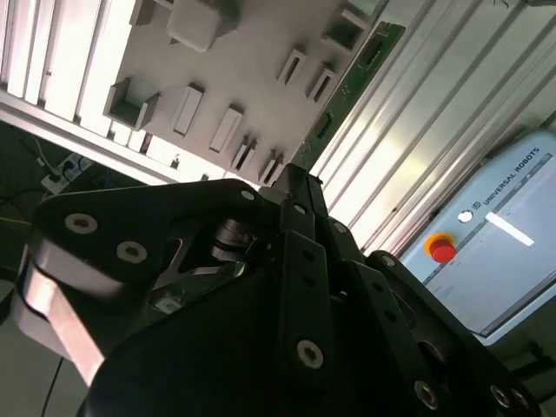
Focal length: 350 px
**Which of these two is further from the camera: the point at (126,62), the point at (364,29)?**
Comparing the point at (126,62) with the point at (364,29), the object at greater depth is the point at (126,62).

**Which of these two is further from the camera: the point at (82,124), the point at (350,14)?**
Comparing the point at (82,124) with the point at (350,14), the object at greater depth is the point at (82,124).

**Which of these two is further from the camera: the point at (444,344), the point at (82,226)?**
Comparing the point at (444,344) with the point at (82,226), the object at greater depth is the point at (444,344).

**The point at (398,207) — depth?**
The estimated depth of the point at (398,207) from the camera is 17.7 inches.

